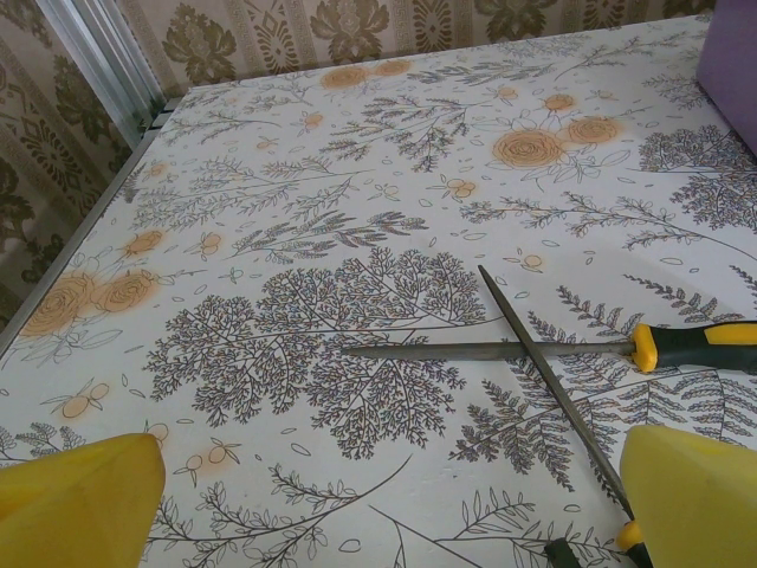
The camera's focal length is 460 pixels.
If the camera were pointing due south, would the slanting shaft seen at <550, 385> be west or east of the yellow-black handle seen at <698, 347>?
east
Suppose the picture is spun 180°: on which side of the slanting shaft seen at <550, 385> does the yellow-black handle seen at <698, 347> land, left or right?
left
